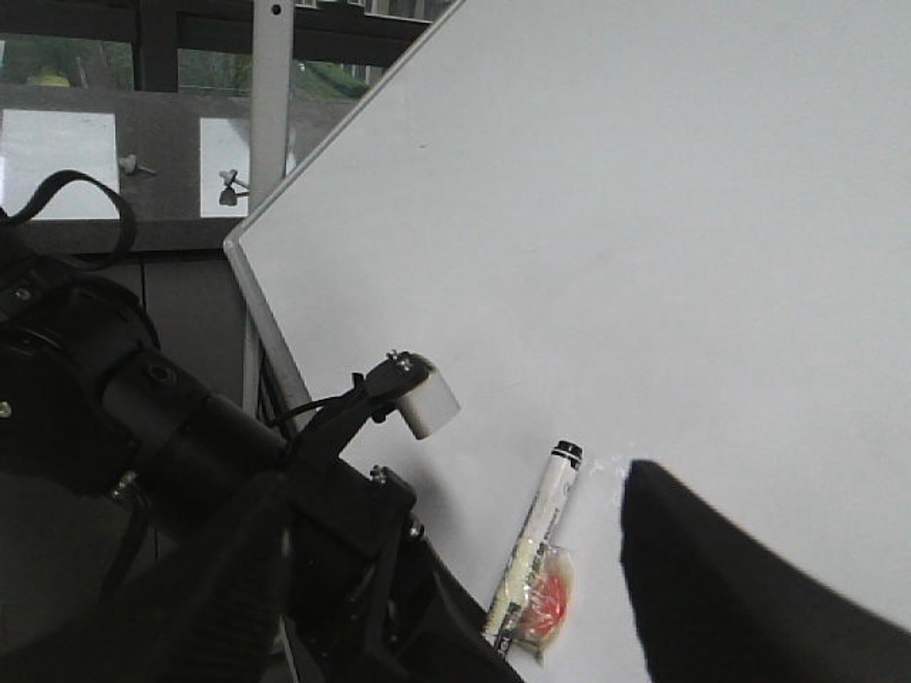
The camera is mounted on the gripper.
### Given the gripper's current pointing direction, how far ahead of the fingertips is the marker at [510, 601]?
0.166 metres

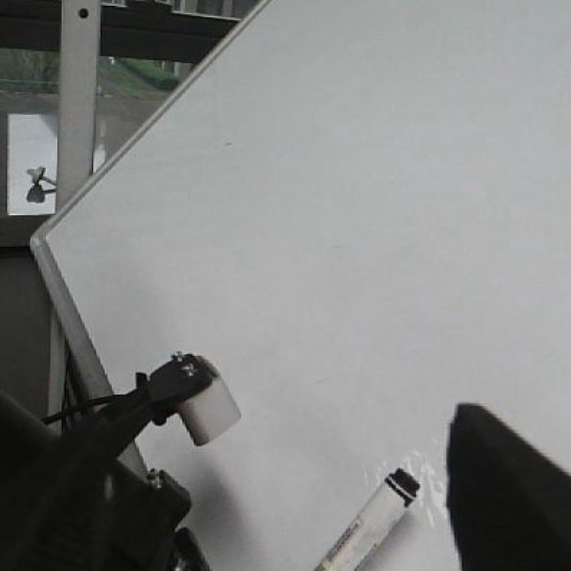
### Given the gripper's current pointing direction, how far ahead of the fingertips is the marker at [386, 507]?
0.174 metres

